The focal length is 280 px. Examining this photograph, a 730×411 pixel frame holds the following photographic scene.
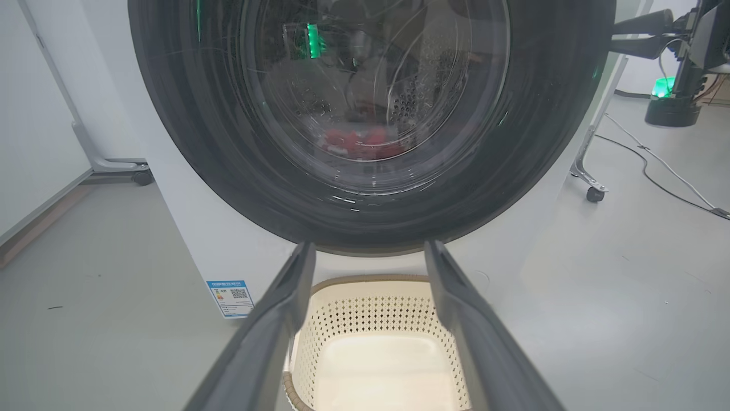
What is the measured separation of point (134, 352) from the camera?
1.364 feet

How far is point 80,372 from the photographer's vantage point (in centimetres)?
37.5

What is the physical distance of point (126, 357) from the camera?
0.407 m
